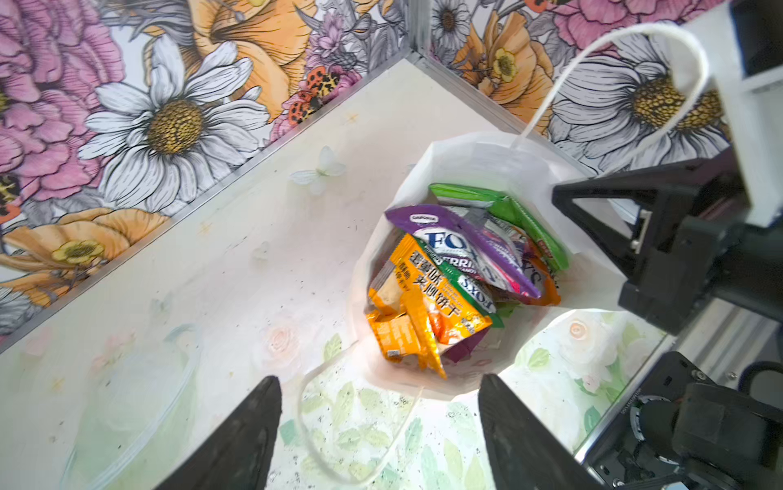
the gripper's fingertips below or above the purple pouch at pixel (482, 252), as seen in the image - Below.
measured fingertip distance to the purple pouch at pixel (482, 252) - 15.2 centimeters.
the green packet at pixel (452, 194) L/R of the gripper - Right.
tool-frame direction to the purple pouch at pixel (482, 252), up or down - Down.
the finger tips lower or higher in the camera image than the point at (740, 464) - Higher.
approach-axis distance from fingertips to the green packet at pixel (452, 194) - 23.1 centimeters.
